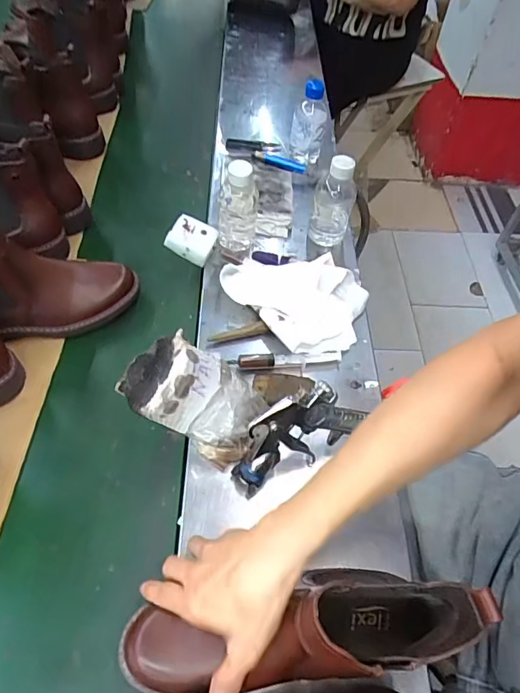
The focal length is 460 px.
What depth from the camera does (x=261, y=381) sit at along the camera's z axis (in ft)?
1.800

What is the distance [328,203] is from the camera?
2.222 feet

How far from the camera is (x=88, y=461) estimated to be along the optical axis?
522 mm

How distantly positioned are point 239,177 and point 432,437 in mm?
419

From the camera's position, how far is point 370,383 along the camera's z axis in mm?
577

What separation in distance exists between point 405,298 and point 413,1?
90.2cm

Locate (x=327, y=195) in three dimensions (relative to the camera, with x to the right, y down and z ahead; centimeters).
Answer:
(9.8, -21.9, 66.8)

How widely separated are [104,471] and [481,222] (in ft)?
7.238

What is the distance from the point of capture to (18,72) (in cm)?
70.8

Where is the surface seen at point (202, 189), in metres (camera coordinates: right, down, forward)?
(-0.104, -0.284, 0.837)

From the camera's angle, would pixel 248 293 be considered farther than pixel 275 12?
No

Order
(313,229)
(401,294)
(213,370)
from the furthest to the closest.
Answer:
(401,294) > (313,229) > (213,370)

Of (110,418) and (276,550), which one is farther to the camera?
(110,418)

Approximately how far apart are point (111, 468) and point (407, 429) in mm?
346

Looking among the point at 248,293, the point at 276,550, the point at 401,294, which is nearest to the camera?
the point at 276,550

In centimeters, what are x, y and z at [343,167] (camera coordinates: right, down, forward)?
(11.3, -24.3, 62.5)

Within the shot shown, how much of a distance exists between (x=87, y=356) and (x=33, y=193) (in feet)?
0.777

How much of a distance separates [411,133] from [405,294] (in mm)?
1159

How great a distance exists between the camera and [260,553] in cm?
32.1

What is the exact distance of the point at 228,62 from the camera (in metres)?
1.026

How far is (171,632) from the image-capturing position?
1.215 ft

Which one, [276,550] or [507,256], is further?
[507,256]

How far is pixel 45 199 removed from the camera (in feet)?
2.134
